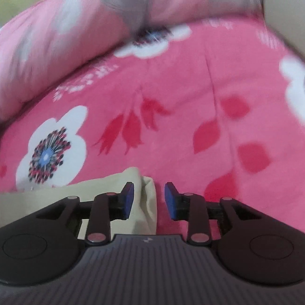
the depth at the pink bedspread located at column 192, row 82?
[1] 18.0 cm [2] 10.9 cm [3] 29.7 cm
[3]
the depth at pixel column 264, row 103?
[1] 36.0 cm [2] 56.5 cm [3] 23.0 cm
[3]
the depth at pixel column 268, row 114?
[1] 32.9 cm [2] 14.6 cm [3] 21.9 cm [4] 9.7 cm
[3]
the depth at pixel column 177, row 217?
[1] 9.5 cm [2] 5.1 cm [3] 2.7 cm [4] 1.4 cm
[1]
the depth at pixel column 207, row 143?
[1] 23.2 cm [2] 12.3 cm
[1]
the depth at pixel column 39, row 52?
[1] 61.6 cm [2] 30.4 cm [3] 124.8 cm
[2]
